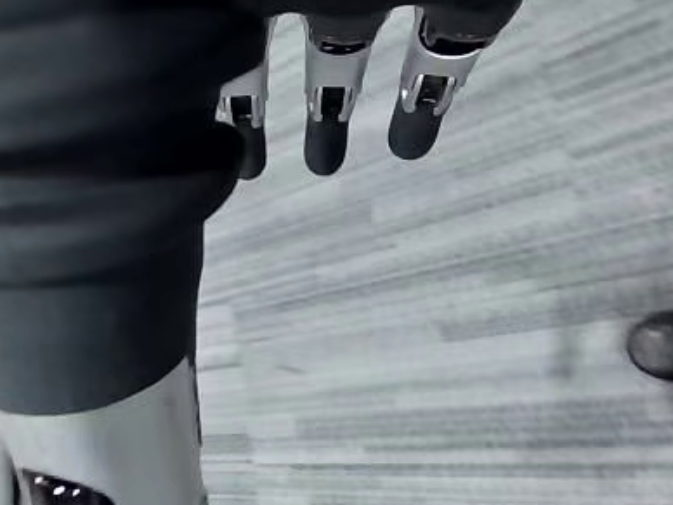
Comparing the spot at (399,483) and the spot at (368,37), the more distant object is the spot at (399,483).
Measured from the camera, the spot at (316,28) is 13.6 centimetres away.
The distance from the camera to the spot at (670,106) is 57.3 centimetres.
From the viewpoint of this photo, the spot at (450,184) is 64.9 centimetres away.
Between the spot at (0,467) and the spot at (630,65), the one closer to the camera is the spot at (630,65).
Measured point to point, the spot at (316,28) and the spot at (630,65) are 55.7 centimetres apart.
